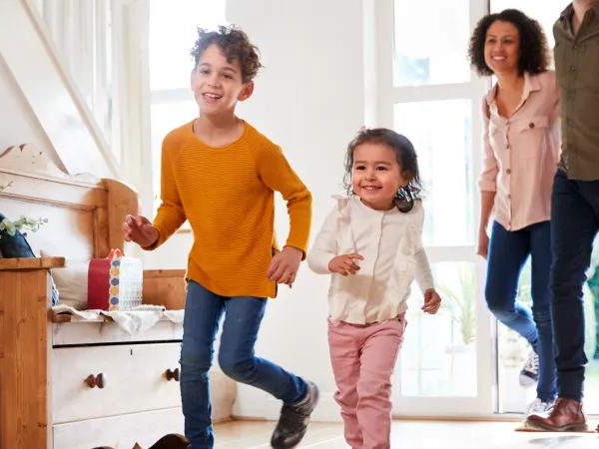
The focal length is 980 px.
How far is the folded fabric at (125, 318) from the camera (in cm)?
287.7
